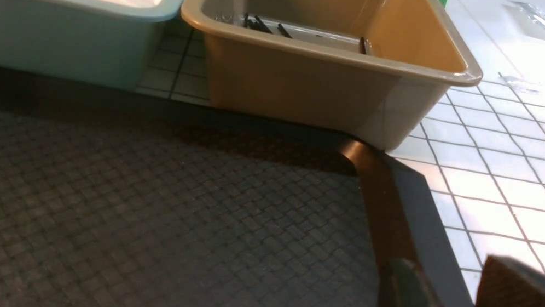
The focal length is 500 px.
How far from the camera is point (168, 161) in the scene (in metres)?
0.354

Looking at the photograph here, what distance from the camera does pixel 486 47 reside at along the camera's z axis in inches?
26.52

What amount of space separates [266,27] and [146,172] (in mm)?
316

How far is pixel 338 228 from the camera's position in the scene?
0.333 meters

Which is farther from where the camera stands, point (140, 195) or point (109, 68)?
point (109, 68)

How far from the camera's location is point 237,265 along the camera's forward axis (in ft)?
0.952

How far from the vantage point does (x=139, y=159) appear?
34.9cm

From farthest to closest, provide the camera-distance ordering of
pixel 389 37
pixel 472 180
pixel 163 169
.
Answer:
pixel 389 37, pixel 472 180, pixel 163 169

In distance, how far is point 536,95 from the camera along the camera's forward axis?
579 millimetres

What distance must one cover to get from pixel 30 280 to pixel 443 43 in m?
0.352

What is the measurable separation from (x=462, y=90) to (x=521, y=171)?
142mm

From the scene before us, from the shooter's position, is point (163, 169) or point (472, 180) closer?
point (163, 169)

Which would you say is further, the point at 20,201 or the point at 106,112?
the point at 106,112

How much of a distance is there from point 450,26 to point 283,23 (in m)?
0.232

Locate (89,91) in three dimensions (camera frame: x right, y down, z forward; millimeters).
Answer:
(-144, -49, 393)

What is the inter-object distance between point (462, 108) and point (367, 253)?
26.4 cm

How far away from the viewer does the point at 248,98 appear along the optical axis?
395mm

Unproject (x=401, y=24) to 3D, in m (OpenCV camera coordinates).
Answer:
(0.137, -0.136, 0.532)

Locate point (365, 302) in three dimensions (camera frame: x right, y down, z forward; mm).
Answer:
(54, 86, 287)

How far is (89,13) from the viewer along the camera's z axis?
33.8cm

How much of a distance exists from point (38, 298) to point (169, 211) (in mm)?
92

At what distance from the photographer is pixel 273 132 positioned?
0.399m

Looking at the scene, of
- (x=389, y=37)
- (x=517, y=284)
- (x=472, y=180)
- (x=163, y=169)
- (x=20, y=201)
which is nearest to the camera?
(x=517, y=284)
